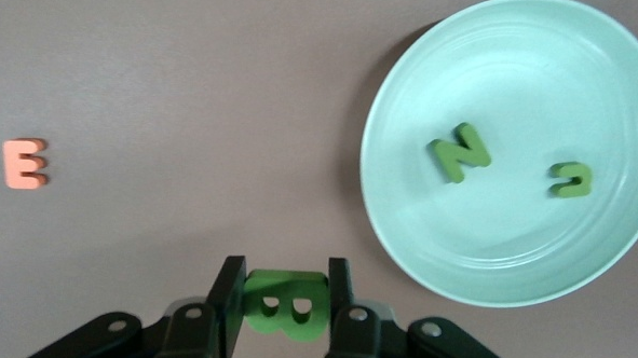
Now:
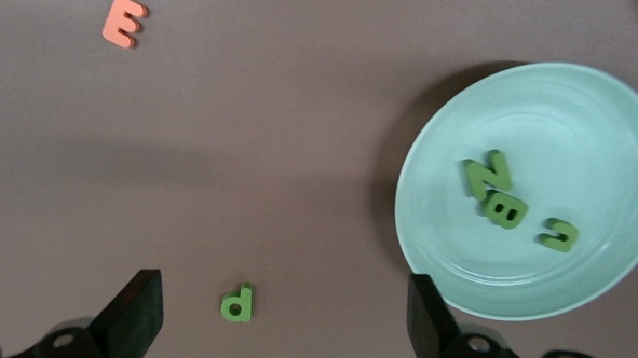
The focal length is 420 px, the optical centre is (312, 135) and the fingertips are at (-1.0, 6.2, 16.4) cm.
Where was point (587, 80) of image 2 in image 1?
[515, 8]
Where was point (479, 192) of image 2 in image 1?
[458, 174]
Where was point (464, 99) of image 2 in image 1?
[397, 83]
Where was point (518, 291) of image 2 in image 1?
[557, 258]
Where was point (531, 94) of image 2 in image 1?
[466, 48]
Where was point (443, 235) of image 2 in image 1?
[446, 233]
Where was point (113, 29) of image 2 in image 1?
[16, 176]
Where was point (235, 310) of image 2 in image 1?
out of view
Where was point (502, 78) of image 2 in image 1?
[425, 45]
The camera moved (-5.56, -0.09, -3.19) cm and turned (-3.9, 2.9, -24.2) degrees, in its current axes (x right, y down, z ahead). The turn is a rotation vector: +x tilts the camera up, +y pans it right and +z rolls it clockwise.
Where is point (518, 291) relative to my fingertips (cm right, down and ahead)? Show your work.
In image 1: (557, 258)
Lens distortion: small
Without the rotation = (557, 258) rotated by (3.9, -2.9, 24.2) degrees = (462, 306)
Parallax in x = 462 - 518 = -56 px
Pixels from centre = 462 - 312 = 150 px
Depth = (focal length · move right - pixels from centre · move ahead) / parallax = (420 · (-5.56) - 150 · (-3.19)) / (-56) = (-2335.2 - (-478.5)) / (-56) = -1856.7 / (-56) = 33.2 cm
Right of the camera ≈ 16.5 cm
Down from the camera ≈ 12.5 cm
From the fingertips = (right, down, depth) - fingertips = (16.5, 12.5, 33.2) - (-1.0, 6.2, 16.4) = (17.5, 6.3, 16.8) cm
Between the fingers? no
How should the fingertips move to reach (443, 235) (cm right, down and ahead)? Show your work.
In image 1: (446, 233)
Lens distortion: small
Without the rotation = (446, 233) rotated by (3.9, -2.9, 24.2) degrees = (377, 243)
Parallax in x = 377 - 443 = -66 px
Pixels from centre = 377 - 312 = 65 px
Depth = (focal length · move right - pixels from centre · move ahead) / parallax = (420 · (-5.56) - 65 · (-3.19)) / (-66) = (-2335.2 - (-207.35)) / (-66) = -2127.85 / (-66) = 32.2 cm
Right of the camera = (x - centre x) · depth / focal length = (443 - 312) · 32.2 / 420 = 10.0 cm
Down from the camera = (y - centre y) · depth / focal length = (235 - 135) · 32.2 / 420 = 7.7 cm
From the fingertips = (right, down, depth) - fingertips = (10.0, 7.7, 32.2) - (-1.0, 6.2, 16.4) = (11.0, 1.5, 15.8) cm
Between the fingers? no
